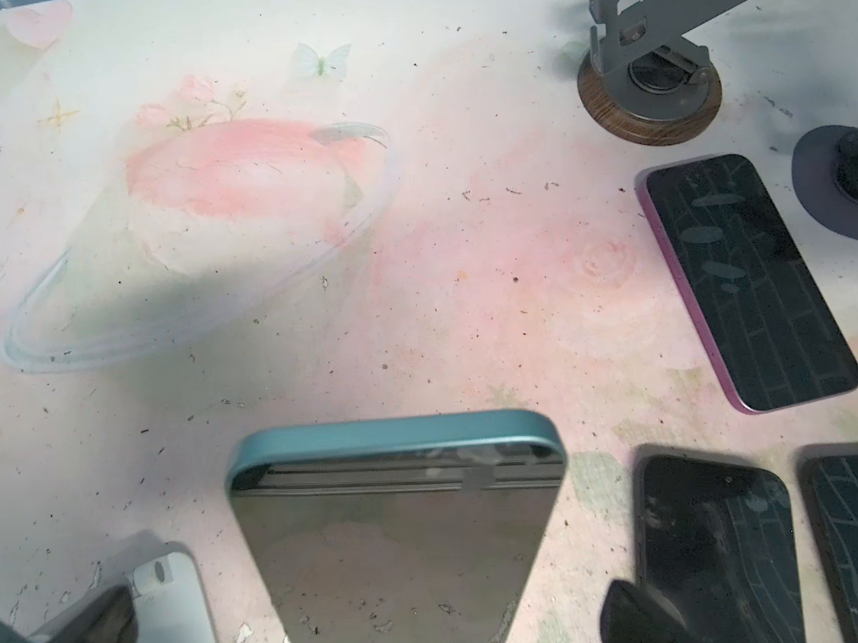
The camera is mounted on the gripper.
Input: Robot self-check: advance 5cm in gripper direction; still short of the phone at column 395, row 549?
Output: No
